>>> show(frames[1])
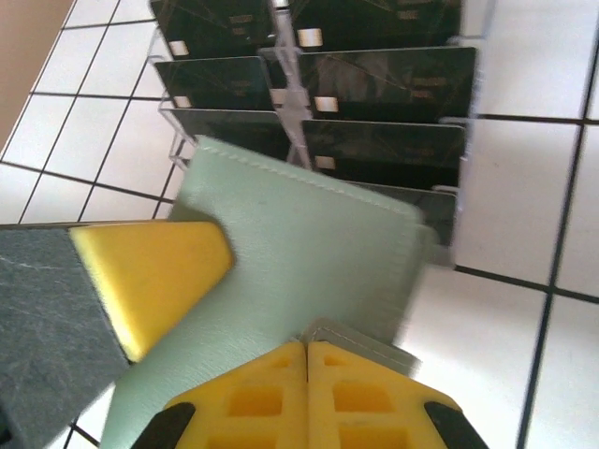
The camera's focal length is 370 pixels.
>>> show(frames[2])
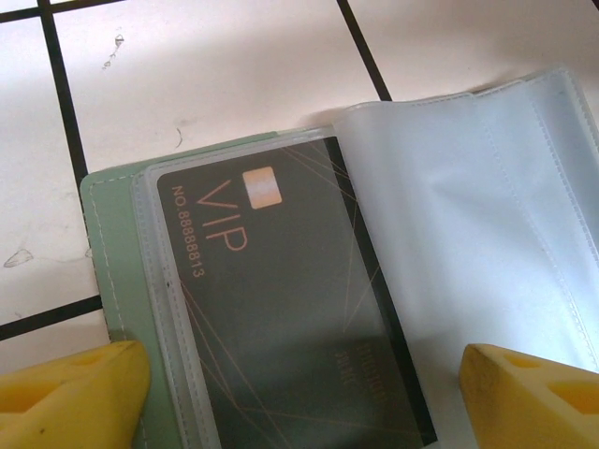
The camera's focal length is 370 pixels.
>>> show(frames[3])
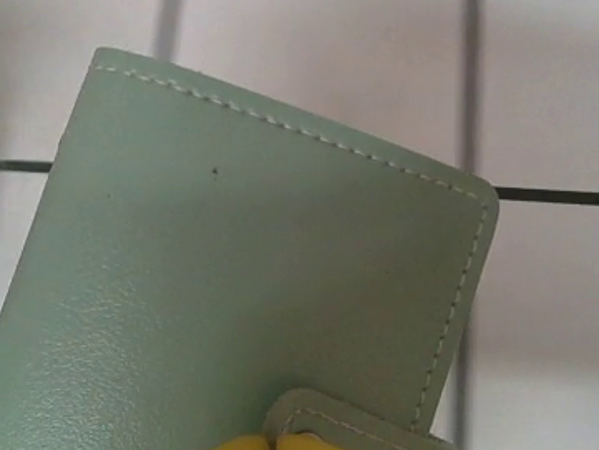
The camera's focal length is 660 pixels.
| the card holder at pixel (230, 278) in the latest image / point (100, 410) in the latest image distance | 1.1 inches |
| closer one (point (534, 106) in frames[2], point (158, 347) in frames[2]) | point (158, 347) in frames[2] |
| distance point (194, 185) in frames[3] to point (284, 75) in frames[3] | 4.7 inches |
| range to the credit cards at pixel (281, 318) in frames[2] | 3.8 inches |
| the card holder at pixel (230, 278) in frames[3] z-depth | 3.9 inches |
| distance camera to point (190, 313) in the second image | 3.8 inches |
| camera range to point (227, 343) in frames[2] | 3.7 inches |
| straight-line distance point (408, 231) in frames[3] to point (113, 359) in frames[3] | 1.9 inches |
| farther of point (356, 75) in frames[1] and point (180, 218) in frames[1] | point (356, 75) in frames[1] |
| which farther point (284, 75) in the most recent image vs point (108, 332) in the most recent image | point (284, 75) in the most recent image |
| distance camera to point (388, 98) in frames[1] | 7.2 inches |
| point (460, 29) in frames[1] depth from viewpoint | 6.3 inches |
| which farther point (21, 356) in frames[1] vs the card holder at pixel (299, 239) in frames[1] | the card holder at pixel (299, 239) in frames[1] |
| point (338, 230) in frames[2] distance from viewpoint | 4.1 inches |
